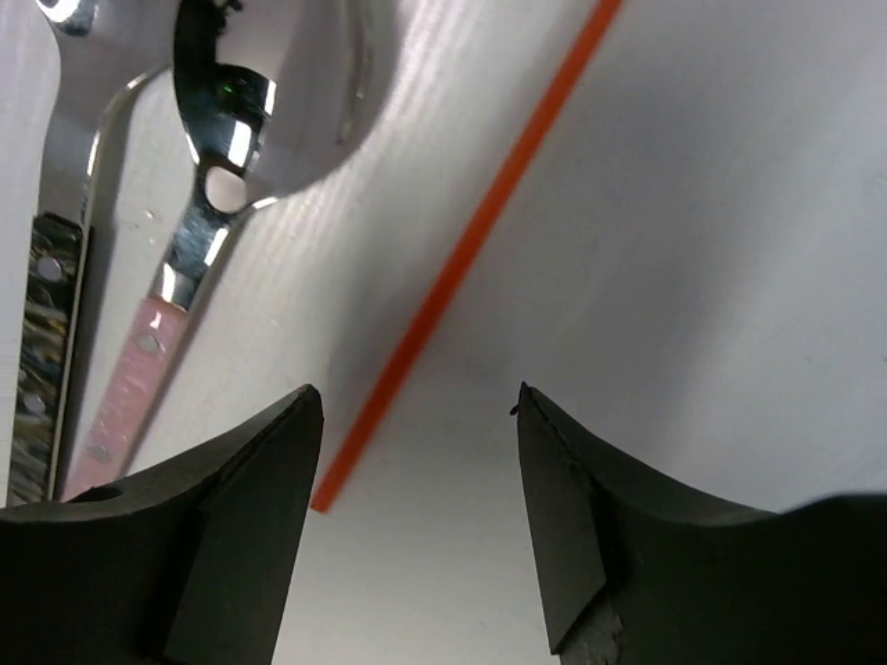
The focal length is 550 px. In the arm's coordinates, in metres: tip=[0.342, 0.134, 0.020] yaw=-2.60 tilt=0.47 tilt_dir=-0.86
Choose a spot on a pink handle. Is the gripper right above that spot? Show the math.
Pink handle: at (155, 335)
Going straight down, the gripper lands at: (424, 387)
Error right in the image ~ -0.071 m
Error up in the image ~ 0.017 m
Image right, in the arm's axes = (cos(yaw), sin(yaw)) = (cos(-2.60), sin(-2.60)) = (-0.857, -0.516)
Image up, in the arm's axes = (-sin(yaw), cos(yaw)) = (0.516, -0.857)
Move = error right * image right + error up * image up = -0.071 * (-0.857, -0.516) + 0.017 * (0.516, -0.857) = (0.070, 0.022) m
New position = tip + move = (0.342, 0.134) + (0.070, 0.022) = (0.412, 0.156) m
Distance to move = sqrt(0.070**2 + 0.022**2) = 0.073 m
Lined up (within 0.02 m)? 0.073 >= 0.02, so no
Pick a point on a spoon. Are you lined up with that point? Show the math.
Spoon: at (275, 97)
Going straight down, the gripper lands at: (424, 387)
Error right in the image ~ -0.027 m
Error up in the image ~ 0.076 m
Image right, in the arm's axes = (cos(yaw), sin(yaw)) = (cos(-2.60), sin(-2.60)) = (-0.857, -0.516)
Image up, in the arm's axes = (-sin(yaw), cos(yaw)) = (0.516, -0.857)
Move = error right * image right + error up * image up = -0.027 * (-0.857, -0.516) + 0.076 * (0.516, -0.857) = (0.062, -0.051) m
New position = tip + move = (0.342, 0.134) + (0.062, -0.051) = (0.404, 0.083) m
Distance to move = sqrt(0.062**2 + (-0.051)**2) = 0.080 m
Lined up (within 0.02 m)? 0.080 >= 0.02, so no
